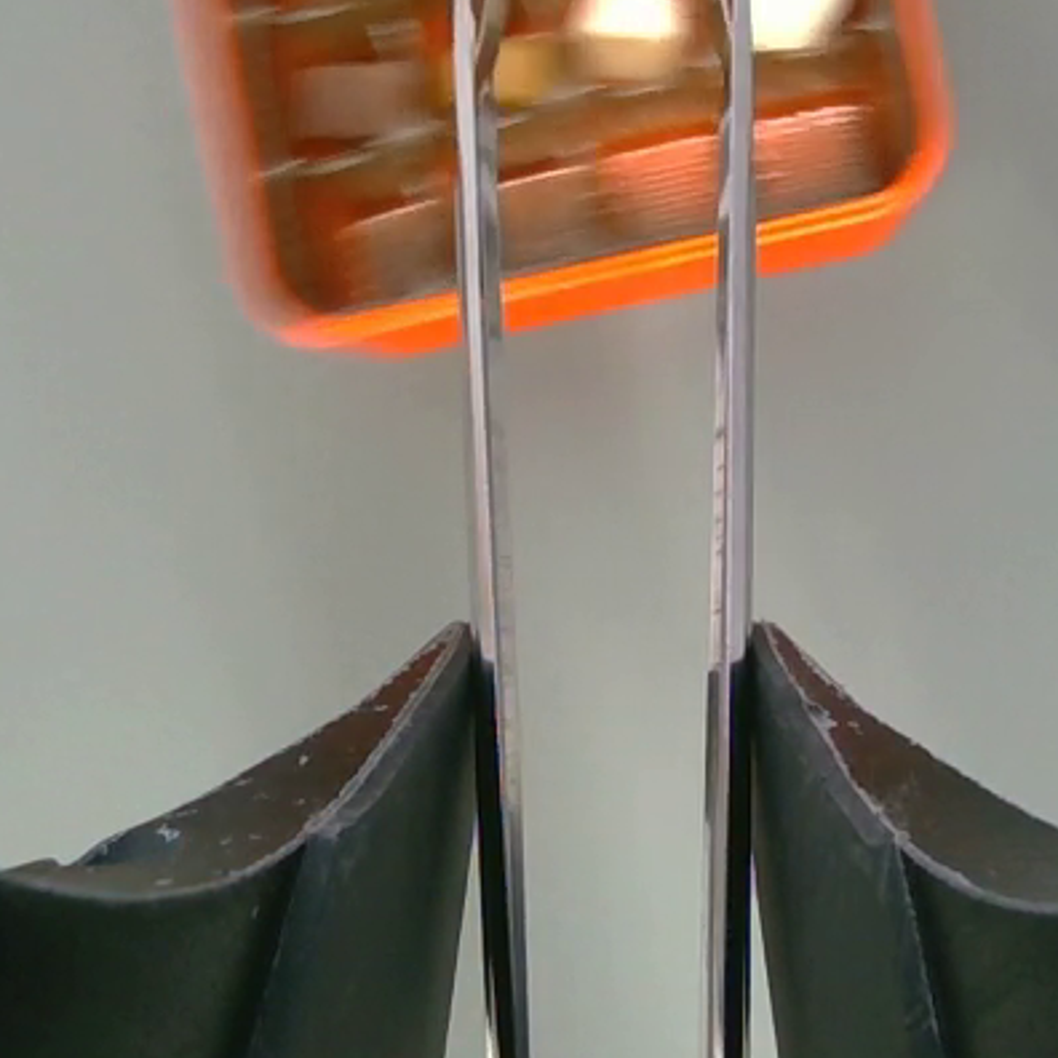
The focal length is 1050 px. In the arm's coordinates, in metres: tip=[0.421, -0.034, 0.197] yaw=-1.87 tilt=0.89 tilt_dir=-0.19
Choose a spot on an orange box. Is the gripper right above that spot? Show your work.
Orange box: pixel (249, 25)
Going straight down, the gripper lands at: (697, 571)
Error right in the image ≈ -0.119 m
Error up in the image ≈ 0.151 m
Image right, in the arm's axes = (cos(yaw), sin(yaw)) = (cos(-1.87), sin(-1.87)) = (-0.295, -0.956)
Image up, in the arm's axes = (-sin(yaw), cos(yaw)) = (0.956, -0.295)
Move = error right × image right + error up × image up = -0.119 × (-0.295, -0.956) + 0.151 × (0.956, -0.295) = (0.179, 0.069) m
Target = tip + move = (0.421, -0.034) + (0.179, 0.069) = (0.600, 0.035) m
Length of the move = √(0.179² + 0.069²) = 0.192 m
Lined up (within 0.02 m)? 0.192 ≥ 0.02, so no
